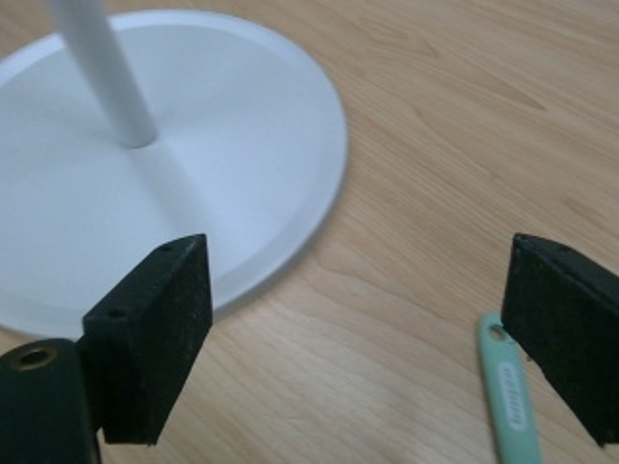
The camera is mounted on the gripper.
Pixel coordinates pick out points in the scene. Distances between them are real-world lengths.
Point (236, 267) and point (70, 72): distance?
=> Around 0.158 m.
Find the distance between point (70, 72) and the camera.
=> 0.237 m from the camera.
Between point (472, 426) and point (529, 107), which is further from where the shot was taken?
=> Point (529, 107) sits farther back.
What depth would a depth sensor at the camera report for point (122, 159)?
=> That's 0.205 m.
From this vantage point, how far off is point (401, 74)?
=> I'd say 0.253 m.
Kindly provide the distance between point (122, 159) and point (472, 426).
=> I'd say 0.193 m.
